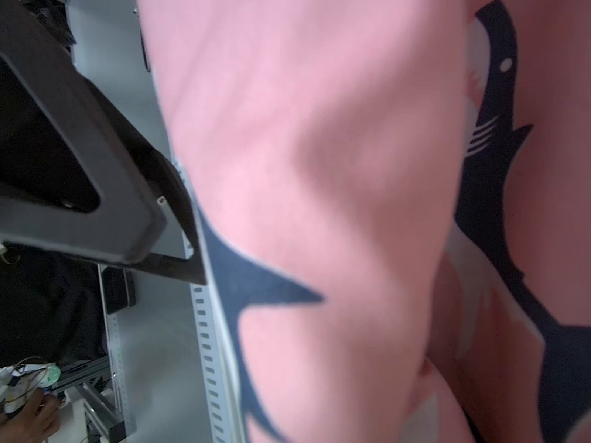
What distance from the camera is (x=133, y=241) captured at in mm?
72

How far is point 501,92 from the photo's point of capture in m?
0.097

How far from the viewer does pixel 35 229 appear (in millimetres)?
73

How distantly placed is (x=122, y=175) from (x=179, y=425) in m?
0.363

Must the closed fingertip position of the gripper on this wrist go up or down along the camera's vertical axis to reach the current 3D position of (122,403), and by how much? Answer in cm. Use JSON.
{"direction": "down", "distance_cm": 26.5}

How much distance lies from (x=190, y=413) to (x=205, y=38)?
0.357 meters

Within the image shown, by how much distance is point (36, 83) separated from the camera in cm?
7.4

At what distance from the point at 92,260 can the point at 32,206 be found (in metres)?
0.020

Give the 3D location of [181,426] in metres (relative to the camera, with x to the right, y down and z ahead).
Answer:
(-0.137, 0.232, 0.313)

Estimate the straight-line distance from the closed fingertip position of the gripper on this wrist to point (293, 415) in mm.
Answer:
46

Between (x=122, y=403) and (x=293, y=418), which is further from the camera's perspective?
(x=122, y=403)

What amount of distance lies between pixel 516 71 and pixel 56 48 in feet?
0.515

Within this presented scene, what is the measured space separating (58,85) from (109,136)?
0.018 m

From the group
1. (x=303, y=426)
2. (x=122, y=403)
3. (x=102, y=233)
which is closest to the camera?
(x=303, y=426)

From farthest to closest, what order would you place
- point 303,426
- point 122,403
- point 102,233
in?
1. point 122,403
2. point 102,233
3. point 303,426

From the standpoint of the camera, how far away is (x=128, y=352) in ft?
1.456

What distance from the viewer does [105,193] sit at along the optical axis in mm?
72

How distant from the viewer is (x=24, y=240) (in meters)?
0.073

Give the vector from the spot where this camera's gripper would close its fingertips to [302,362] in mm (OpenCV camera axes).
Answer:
(-5, -22, -43)

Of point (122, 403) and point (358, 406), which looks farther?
point (122, 403)

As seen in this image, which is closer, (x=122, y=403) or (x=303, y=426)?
(x=303, y=426)

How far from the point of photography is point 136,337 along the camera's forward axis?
410mm

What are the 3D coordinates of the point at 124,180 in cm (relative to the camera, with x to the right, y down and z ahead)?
(-4.7, -1.1, 7.2)

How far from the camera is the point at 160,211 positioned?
7.4 centimetres

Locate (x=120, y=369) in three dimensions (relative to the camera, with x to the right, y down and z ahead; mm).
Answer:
(-321, 254, 481)
